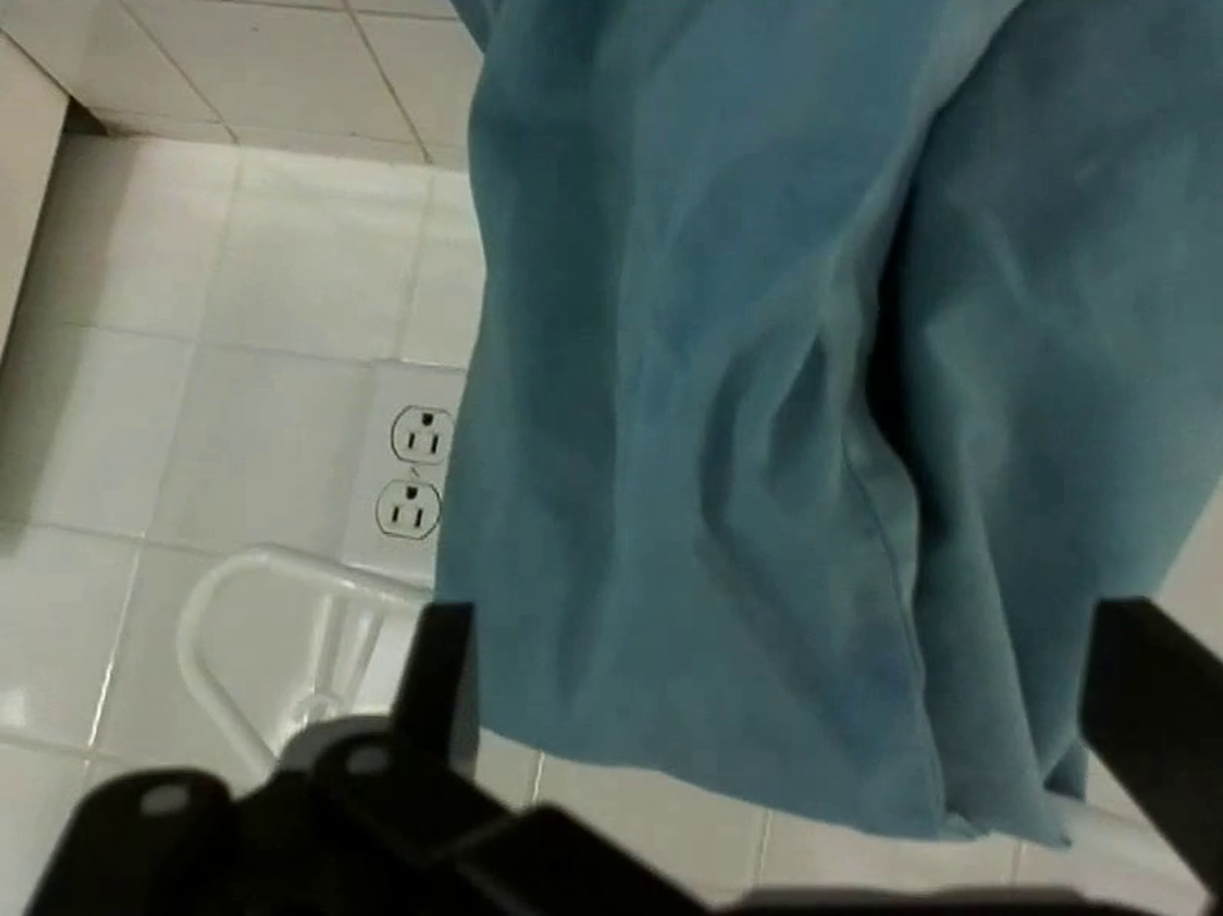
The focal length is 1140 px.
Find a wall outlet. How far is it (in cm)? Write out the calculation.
Location: (414, 395)
Opposite edges: (384, 572), (422, 367)
Size in the image = sqrt((422 - 384)^2 + (572 - 367)^2) = 208 px
Physical size ≈ 10.8 cm
Depth = focal length * physical size / size in the image = 1140 * 10.8 / 208 = 59.2 cm
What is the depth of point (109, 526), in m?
0.600
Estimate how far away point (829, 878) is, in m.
0.524
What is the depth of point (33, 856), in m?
0.574
